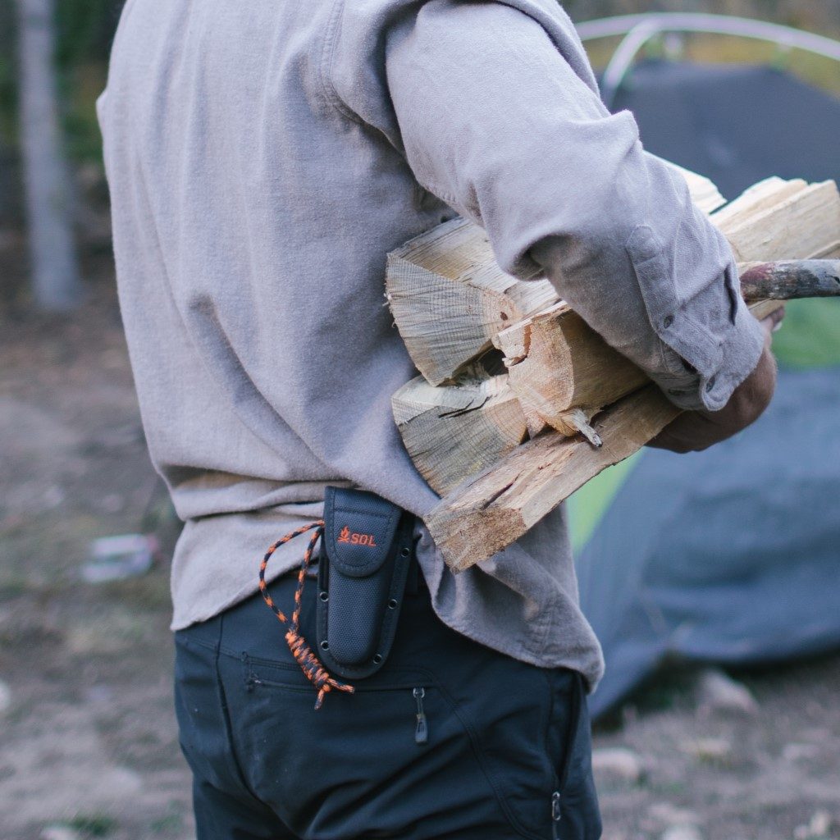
Query: Estimate which is larger: the orange and black paracord lanyard or the zipper pull near (x=421, y=718).
Result: The orange and black paracord lanyard
Query: Give an estimate of the overall length of the nylon belt sheath.
Result: About 0.15 m
Query: gripper aperture needed for the nylon belt sheath?
Result: About 0.07 m
